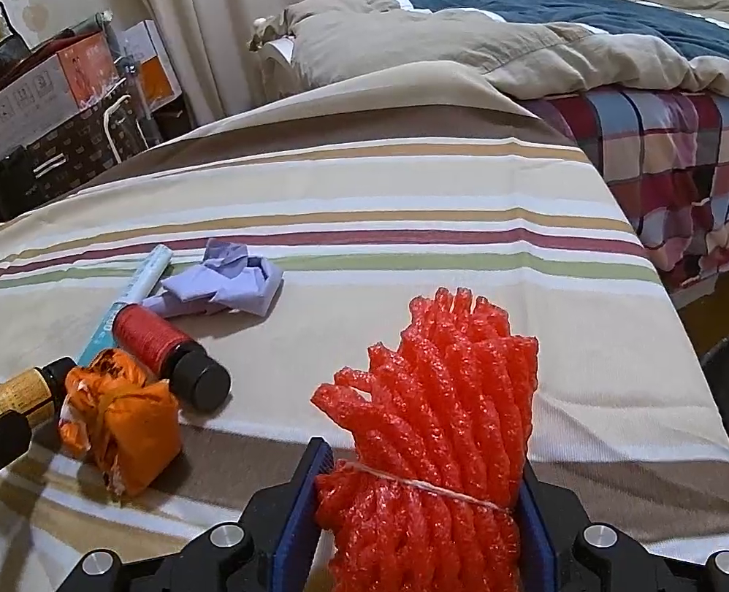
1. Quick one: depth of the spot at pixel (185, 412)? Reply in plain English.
It's roughly 16.7cm from the lens.
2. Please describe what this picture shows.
A gripper holds a bundle of red foam mesh above a striped cloth on which several small items lie, including a crumpled orange object and a red bottle, with a bed in the background.
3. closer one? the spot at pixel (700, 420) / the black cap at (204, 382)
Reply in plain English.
The closer one is the spot at pixel (700, 420).
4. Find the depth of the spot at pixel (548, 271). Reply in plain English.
I'd say 19.0cm.
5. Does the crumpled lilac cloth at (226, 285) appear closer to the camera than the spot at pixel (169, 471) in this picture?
No
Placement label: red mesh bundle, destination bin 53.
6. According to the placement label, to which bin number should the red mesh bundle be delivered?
The red mesh bundle should be delivered to bin 53.
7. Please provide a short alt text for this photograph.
Red foam mesh is held between gripper jaws over a striped cloth scattered with small objects.
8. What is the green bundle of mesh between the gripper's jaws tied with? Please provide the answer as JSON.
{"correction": "The mesh bundle between the jaws is red, not green.", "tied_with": "a thin, light-coloured band"}
